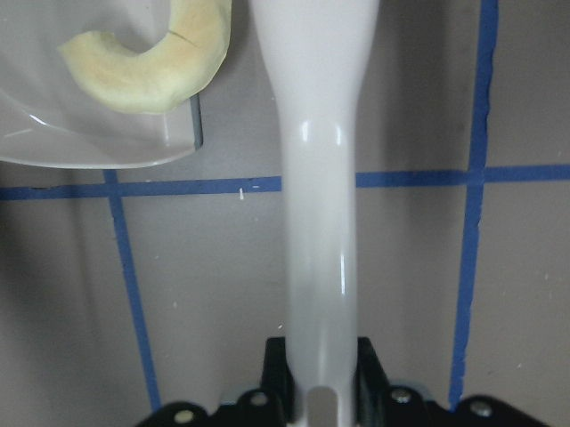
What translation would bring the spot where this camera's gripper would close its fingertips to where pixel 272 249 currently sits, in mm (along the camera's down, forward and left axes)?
(-34, 126, 22)

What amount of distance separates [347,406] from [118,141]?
0.214m

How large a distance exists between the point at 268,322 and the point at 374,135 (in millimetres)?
154

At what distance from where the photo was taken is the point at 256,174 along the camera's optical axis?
0.887 ft

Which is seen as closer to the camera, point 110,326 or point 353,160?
point 353,160

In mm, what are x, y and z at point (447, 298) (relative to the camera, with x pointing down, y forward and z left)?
(57, 280, -109)

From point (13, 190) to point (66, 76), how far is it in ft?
0.325

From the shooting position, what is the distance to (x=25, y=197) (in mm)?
300

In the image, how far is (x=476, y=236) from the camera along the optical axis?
263 millimetres

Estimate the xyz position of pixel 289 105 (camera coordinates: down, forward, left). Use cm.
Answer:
(-3.3, 12.3, -0.1)

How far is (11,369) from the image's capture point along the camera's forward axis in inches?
14.16

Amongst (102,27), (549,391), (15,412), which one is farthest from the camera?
(15,412)

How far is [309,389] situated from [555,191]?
207 mm

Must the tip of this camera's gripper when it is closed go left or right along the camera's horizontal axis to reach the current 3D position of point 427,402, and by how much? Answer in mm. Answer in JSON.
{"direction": "right", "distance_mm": 26}

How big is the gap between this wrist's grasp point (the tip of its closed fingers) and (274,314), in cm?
14.5

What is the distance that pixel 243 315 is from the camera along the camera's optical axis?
30.7 cm

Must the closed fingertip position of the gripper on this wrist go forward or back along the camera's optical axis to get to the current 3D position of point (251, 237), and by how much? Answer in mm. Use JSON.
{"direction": "forward", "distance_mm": 125}

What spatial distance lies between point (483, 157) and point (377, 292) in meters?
0.110

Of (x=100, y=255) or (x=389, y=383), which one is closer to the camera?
(x=389, y=383)

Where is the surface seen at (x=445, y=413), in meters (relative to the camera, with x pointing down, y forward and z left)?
(0.054, 0.113, -0.044)

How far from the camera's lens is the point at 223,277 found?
29.9 centimetres

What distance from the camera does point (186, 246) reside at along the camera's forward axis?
0.967ft

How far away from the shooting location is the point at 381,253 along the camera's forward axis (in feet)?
0.905

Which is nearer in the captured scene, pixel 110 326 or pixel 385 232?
pixel 385 232

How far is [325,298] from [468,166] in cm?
16.8

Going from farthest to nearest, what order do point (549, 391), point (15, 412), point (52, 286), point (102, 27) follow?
point (15, 412) → point (52, 286) → point (549, 391) → point (102, 27)

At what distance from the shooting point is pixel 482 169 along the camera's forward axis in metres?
0.249
